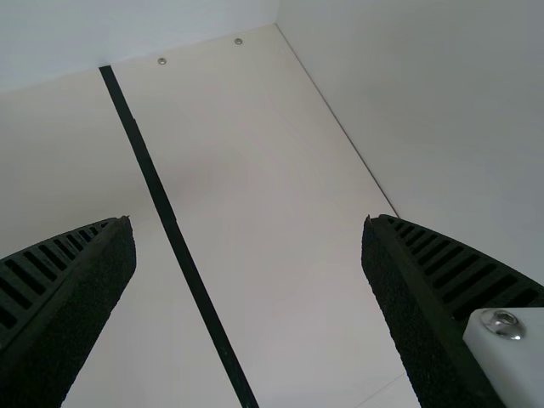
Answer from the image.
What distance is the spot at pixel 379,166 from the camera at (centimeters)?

around 51.1 cm

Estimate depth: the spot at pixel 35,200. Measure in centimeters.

around 44.4 cm

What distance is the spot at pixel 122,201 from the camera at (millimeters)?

around 460 mm

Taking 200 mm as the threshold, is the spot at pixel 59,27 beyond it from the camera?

yes

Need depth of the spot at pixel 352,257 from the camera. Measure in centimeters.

around 47.7 cm

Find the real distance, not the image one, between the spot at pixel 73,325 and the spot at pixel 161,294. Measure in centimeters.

around 36.9 cm

